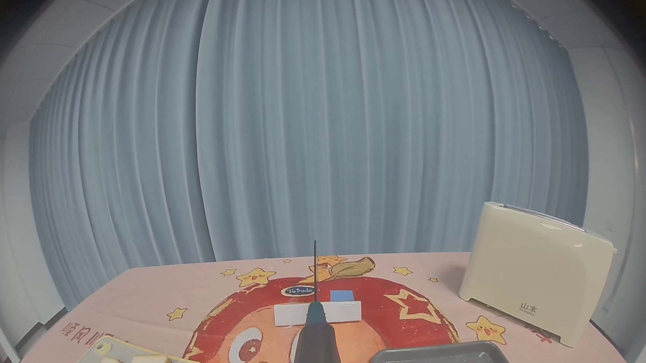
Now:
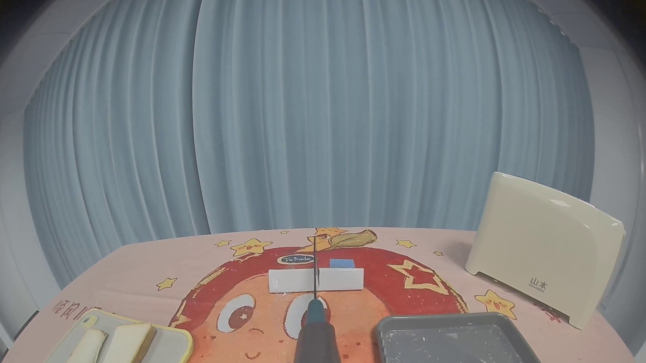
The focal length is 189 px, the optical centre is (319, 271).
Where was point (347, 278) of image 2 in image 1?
[346, 309]
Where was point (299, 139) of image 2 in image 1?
[299, 164]
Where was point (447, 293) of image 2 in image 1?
[439, 322]
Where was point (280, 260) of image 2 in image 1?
[284, 292]
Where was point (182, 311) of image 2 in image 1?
[195, 343]
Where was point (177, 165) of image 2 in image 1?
[182, 188]
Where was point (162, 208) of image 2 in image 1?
[166, 229]
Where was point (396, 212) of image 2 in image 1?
[395, 232]
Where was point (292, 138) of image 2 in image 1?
[292, 164]
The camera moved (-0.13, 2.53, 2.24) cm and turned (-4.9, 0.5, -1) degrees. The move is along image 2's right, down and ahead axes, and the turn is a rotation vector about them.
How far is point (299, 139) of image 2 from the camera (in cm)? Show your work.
Match in image 1: (299, 164)
Lens distortion: too large to triangulate
Depth by eye: about 73.4 cm
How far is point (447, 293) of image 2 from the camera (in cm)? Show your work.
Match in image 1: (439, 322)
Lens distortion: too large to triangulate
Depth by eye: about 21.9 cm
